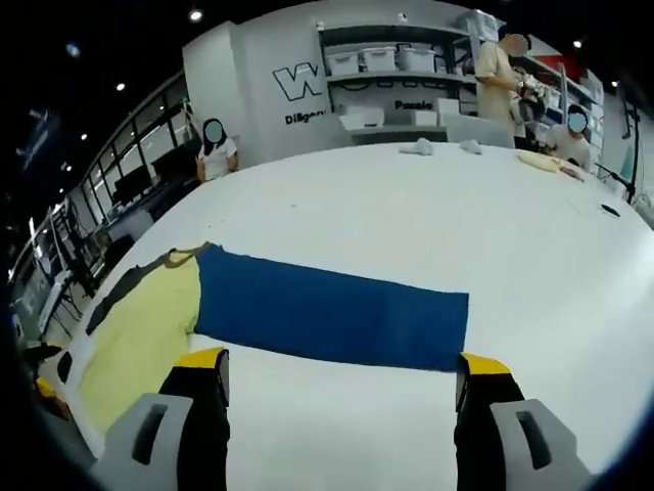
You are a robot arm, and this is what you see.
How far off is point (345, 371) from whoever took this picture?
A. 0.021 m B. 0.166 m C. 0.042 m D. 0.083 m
B
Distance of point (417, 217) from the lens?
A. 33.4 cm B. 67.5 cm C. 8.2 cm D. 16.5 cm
A
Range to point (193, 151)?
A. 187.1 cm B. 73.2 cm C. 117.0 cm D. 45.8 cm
A
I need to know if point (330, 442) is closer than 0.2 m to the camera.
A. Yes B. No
A
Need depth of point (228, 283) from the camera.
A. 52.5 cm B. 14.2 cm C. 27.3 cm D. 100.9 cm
C
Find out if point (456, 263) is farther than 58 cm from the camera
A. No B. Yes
A
